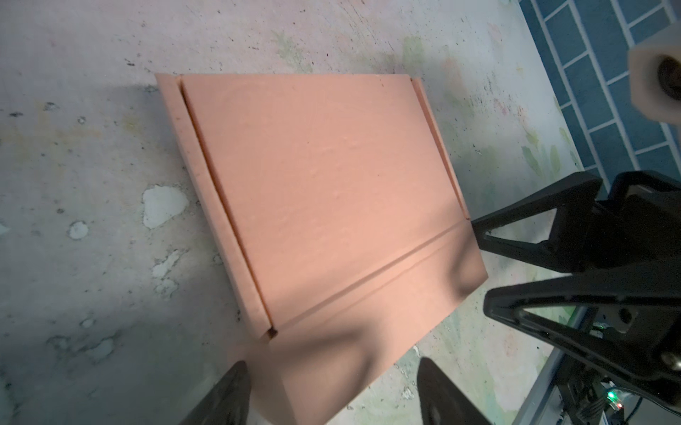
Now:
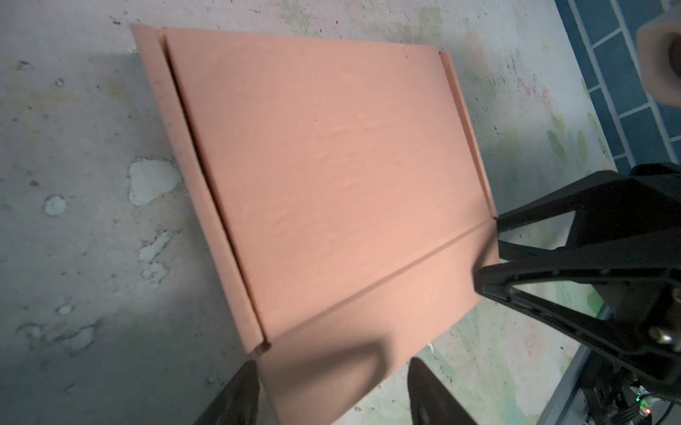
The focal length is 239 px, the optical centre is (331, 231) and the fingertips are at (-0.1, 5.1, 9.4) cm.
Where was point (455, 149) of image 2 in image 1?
[429, 161]
